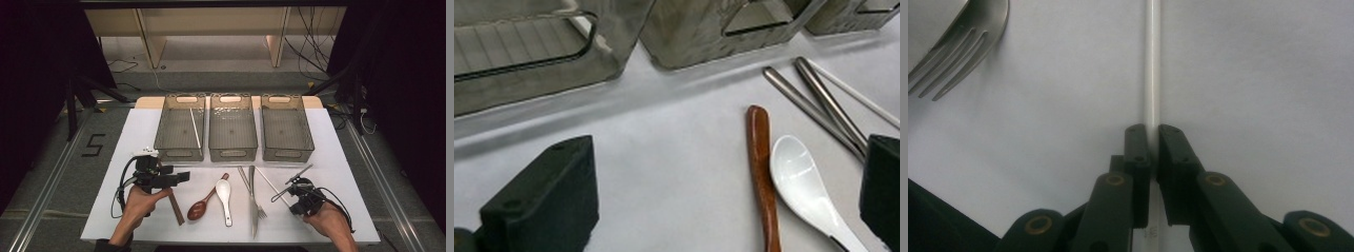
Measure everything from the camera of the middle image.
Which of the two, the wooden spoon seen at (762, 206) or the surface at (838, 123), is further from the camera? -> The surface at (838, 123)
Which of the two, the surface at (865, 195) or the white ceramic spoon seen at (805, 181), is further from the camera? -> The white ceramic spoon seen at (805, 181)
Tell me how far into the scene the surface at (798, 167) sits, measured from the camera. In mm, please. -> 228 millimeters
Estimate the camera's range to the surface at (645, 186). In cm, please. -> 19.9 centimeters
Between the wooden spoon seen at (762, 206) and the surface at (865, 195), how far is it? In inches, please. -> 5.0 inches
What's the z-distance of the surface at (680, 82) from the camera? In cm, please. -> 24.8 centimeters
